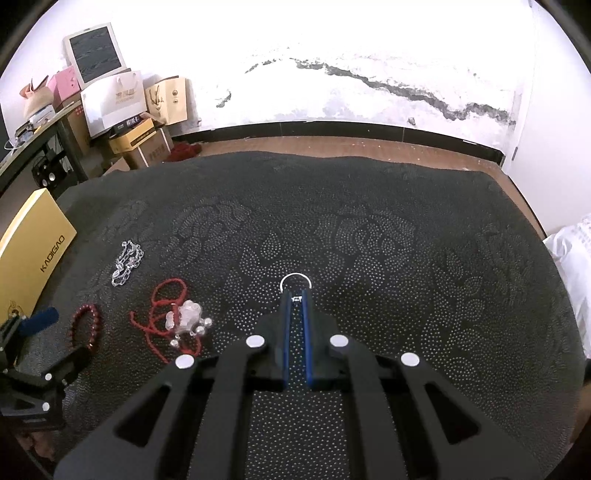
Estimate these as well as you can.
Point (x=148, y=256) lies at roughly 20.0 centimetres from the camera.
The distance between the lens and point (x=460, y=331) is 12.3 centimetres.
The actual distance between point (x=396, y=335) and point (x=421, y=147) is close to 144.7 centimetres.
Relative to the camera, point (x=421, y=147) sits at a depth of 119.4 centimetres.
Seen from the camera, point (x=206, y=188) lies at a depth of 26.6 centimetres.
